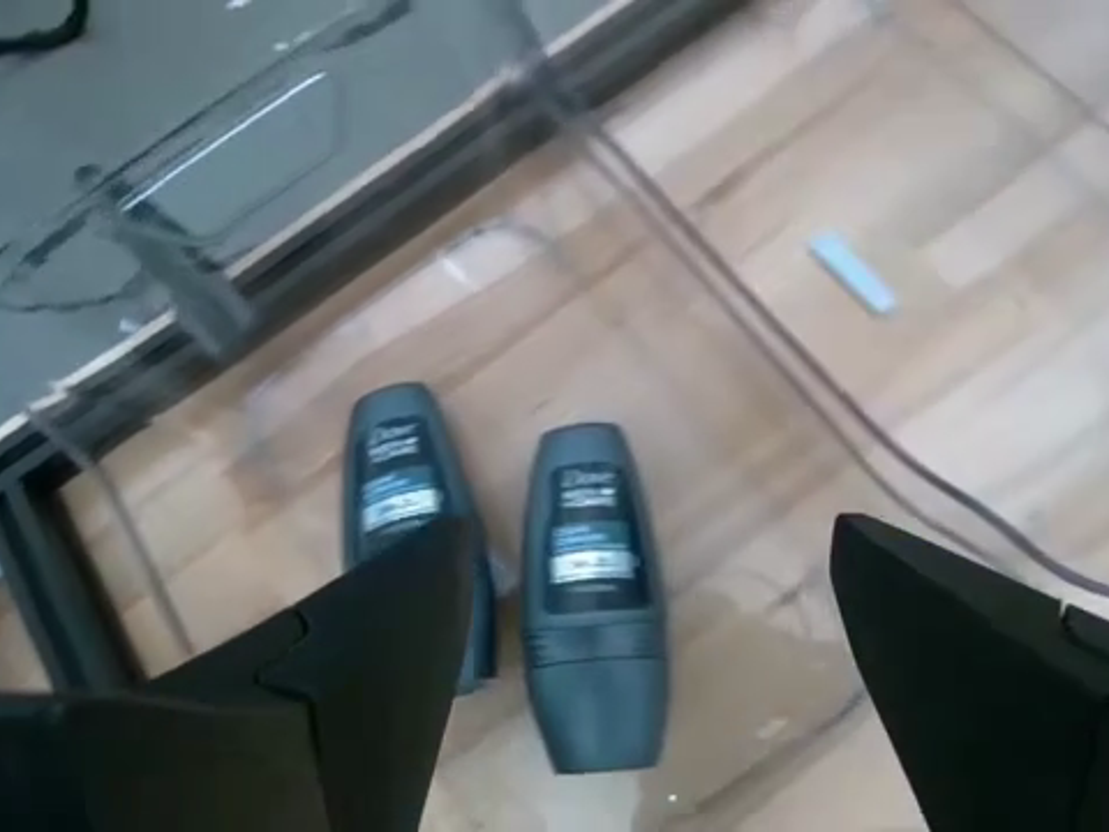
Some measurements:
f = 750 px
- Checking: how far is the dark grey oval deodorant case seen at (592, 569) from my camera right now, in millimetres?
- 225 millimetres.
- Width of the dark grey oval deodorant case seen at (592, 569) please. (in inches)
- It's about 1.7 inches across.
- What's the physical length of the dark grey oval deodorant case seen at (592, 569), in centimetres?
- It measures roughly 10.6 centimetres.
